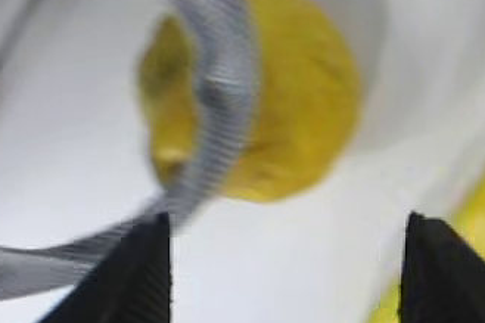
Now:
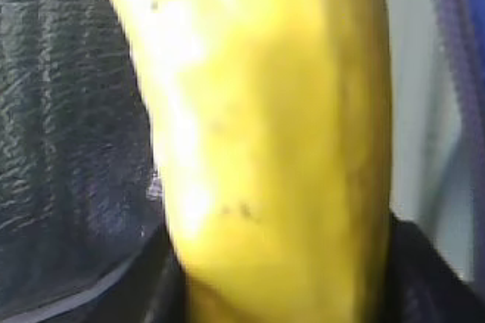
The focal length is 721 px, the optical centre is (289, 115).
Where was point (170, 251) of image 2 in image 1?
on the gripper
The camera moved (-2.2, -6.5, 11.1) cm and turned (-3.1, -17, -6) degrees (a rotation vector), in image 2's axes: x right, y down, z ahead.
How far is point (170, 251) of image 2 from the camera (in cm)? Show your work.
Same point in image 1: it moves with the camera, so can't triangulate
Depth by eye: about 10.3 cm
